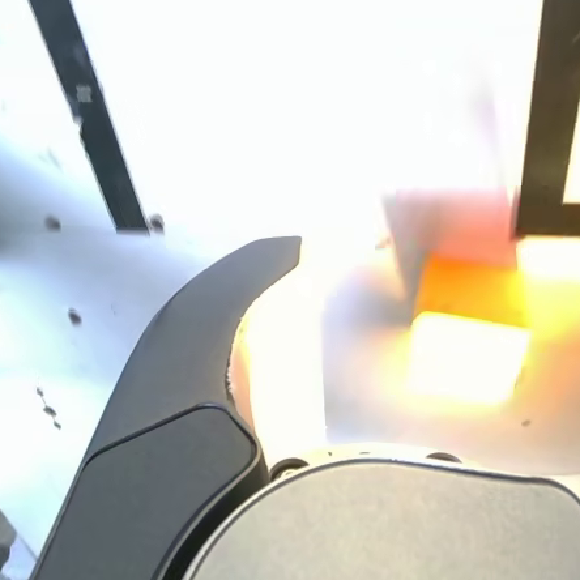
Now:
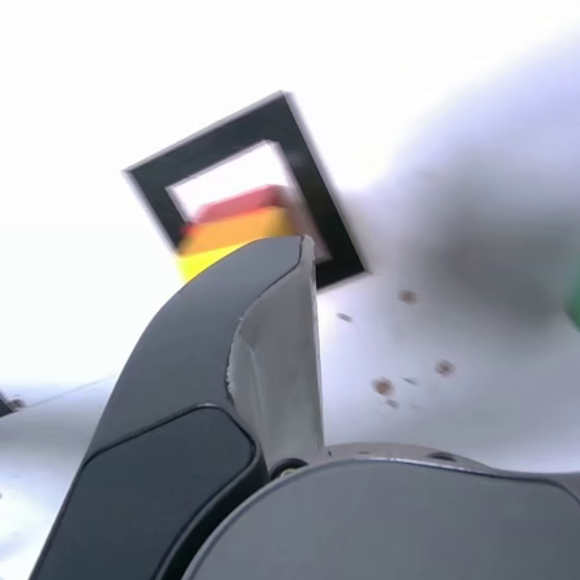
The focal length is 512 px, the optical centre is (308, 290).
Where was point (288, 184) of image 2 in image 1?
out of view
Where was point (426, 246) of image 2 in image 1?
out of view
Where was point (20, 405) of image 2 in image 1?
[160, 227]
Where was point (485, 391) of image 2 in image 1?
out of view
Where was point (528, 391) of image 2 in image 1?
out of view
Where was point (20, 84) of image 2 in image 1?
out of view
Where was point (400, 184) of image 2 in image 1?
out of view
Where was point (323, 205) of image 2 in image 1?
out of view
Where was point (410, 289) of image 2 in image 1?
out of view
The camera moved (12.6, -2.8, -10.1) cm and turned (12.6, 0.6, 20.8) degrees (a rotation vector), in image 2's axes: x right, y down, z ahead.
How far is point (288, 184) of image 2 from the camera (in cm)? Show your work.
Same point in image 1: out of view, so can't triangulate
Depth ≈ 26.7 cm
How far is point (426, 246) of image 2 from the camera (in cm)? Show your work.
Same point in image 1: out of view, so can't triangulate
Depth ≈ 27.7 cm
